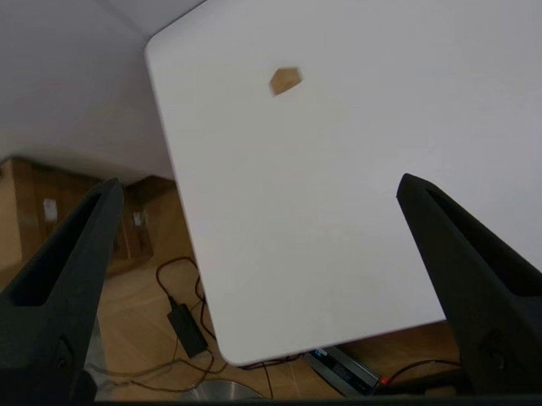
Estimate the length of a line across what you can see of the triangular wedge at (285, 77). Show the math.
Physical span ≈ 4.9 cm
Edge pixels: (269, 86), (299, 71)
Span in pixels = √((299 - 269)² + (86 - 71)²) = 34 px
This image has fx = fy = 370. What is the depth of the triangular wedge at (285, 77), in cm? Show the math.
Distance from the camera = focal length × physical span / span in pixels = 370 × 4.9 / 34 = 53.3 cm
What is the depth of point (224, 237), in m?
0.578
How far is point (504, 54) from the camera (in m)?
0.440
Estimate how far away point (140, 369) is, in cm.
152.3
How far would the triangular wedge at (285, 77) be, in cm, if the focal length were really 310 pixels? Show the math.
Distance from the camera = focal length × physical span / span in pixels = 310 × 4.9 / 34 = 44.7 cm
